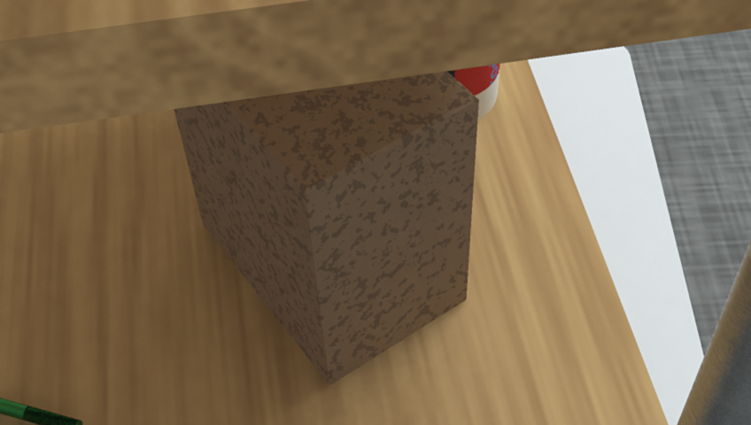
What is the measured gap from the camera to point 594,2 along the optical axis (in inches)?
6.44

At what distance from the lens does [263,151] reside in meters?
0.28

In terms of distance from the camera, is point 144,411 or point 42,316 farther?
point 42,316

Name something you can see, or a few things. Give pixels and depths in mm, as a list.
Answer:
- box [343, 206]: 282 mm

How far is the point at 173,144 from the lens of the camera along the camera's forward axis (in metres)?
0.41

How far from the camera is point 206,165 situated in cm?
34.0

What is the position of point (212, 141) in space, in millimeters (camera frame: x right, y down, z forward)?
(-49, -22, 320)

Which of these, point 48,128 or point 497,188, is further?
point 48,128

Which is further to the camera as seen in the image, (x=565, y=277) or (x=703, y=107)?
(x=703, y=107)

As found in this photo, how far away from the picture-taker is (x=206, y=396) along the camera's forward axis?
0.34 m

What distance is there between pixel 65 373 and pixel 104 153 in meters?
0.10

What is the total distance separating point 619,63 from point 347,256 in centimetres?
21.5

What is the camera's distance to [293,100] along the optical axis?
11.40 inches

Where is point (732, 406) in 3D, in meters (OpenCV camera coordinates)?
(0.089, 0.049, 0.263)

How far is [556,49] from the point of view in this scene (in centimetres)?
17.0

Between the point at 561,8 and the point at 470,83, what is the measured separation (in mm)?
237

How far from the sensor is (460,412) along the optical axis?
13.24 inches

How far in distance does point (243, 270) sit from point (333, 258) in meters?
0.08
